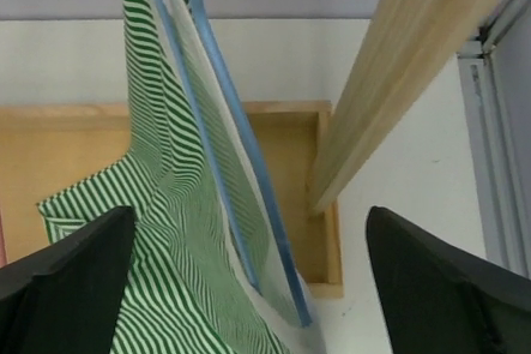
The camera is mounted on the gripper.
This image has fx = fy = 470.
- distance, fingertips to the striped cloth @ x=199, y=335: 40 cm
